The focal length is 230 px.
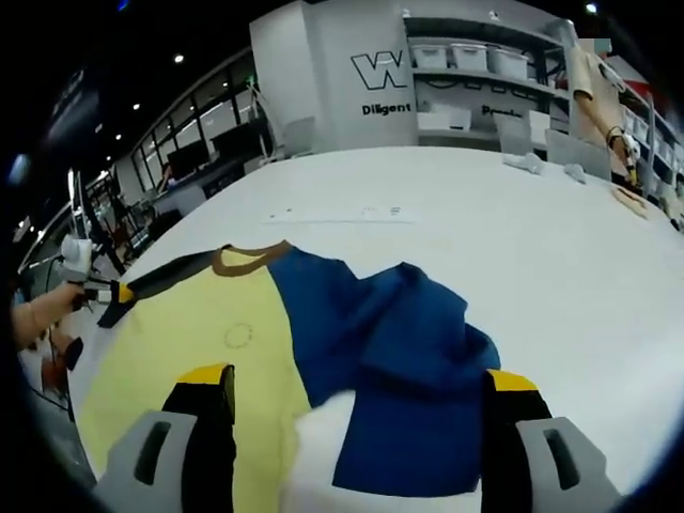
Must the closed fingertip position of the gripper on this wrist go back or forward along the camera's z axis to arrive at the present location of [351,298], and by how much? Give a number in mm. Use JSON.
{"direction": "forward", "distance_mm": 73}

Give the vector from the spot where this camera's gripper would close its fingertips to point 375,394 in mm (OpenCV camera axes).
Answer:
(3, 30, 8)

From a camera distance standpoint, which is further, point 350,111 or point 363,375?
point 350,111

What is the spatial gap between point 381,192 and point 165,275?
16.82 inches

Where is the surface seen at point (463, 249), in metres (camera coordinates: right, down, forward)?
(0.128, -0.022, 0.246)

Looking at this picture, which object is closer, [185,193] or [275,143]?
[185,193]

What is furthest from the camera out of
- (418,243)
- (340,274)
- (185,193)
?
(185,193)

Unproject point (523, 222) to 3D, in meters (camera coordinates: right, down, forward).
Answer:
(0.259, -0.070, 0.272)

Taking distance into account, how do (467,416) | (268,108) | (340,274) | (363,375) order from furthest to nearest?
(268,108)
(340,274)
(363,375)
(467,416)

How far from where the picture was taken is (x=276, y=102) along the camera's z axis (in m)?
1.816

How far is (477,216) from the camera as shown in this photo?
11.81 inches

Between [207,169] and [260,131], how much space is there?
28.86 inches

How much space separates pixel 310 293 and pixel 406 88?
247.7 centimetres

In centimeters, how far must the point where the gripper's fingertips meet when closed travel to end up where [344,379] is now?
3.5

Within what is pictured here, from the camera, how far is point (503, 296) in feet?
0.595

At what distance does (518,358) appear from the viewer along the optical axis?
0.132 meters

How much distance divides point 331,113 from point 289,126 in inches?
21.07

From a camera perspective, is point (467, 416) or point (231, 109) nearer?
point (467, 416)

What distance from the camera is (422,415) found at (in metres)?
0.118

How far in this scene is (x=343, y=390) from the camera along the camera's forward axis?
14.4 centimetres

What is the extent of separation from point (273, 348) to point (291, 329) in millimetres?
24

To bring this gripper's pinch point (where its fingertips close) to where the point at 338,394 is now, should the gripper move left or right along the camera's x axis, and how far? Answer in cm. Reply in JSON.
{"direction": "left", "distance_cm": 2.3}

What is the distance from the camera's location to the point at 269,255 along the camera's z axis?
0.945 ft

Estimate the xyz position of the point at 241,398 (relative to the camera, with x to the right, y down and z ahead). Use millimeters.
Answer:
(-91, 104, 142)

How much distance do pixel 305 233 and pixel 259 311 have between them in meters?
0.152

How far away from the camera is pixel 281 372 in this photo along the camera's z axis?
158 millimetres

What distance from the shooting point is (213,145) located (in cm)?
298.3
